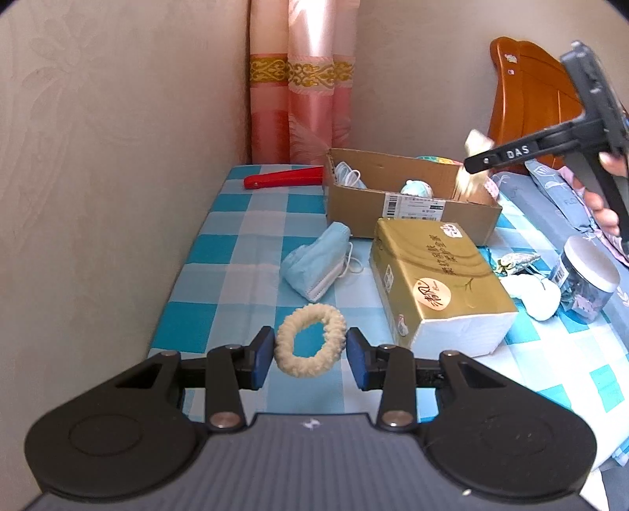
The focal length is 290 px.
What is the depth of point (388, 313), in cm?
25.1
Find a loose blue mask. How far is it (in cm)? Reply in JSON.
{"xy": [319, 263], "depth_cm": 27.6}
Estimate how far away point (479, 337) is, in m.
0.201
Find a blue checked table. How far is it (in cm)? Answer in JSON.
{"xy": [236, 220], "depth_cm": 37.7}
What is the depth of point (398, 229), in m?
0.264
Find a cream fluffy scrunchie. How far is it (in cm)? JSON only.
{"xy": [311, 340], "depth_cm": 23.9}
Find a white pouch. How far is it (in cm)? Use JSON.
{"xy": [535, 295], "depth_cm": 24.7}
